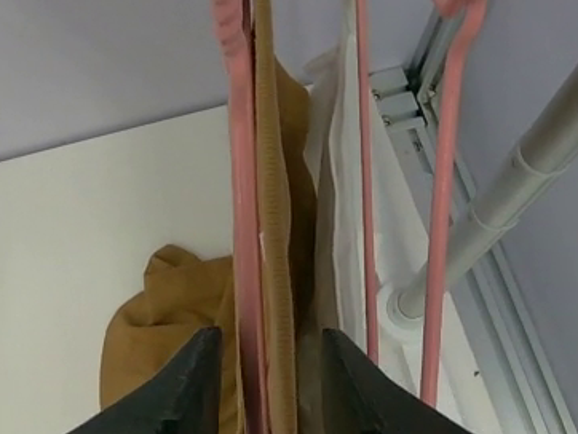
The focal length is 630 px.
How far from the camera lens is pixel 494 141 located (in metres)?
0.573

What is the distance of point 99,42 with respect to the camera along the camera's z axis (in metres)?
0.476

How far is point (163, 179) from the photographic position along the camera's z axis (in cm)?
57.6

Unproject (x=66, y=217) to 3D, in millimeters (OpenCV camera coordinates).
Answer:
(-201, 1, 559)

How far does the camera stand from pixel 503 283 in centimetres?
58.4

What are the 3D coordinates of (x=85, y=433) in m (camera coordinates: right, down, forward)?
(-0.028, 0.029, 0.083)

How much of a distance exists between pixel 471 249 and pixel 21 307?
38.7 cm

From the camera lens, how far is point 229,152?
23.24 inches

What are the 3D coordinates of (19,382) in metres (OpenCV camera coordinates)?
(-0.224, 0.137, 0.505)

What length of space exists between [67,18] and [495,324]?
0.431 metres

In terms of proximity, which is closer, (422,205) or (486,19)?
(486,19)

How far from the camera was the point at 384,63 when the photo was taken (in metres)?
0.632

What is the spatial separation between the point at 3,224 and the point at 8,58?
163 mm

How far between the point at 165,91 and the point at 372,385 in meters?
0.498

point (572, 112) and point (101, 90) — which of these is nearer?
point (572, 112)

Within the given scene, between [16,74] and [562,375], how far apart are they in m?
0.521

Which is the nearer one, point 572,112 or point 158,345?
point 572,112

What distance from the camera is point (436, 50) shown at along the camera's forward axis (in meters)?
0.595

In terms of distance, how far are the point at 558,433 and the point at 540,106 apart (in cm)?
27.9

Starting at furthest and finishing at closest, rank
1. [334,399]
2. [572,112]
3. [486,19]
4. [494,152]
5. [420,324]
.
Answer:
[494,152], [486,19], [420,324], [572,112], [334,399]

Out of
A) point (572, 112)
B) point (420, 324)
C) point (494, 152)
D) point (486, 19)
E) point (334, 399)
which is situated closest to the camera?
point (334, 399)

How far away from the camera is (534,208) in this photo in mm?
539

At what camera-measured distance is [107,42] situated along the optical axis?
47.9 cm
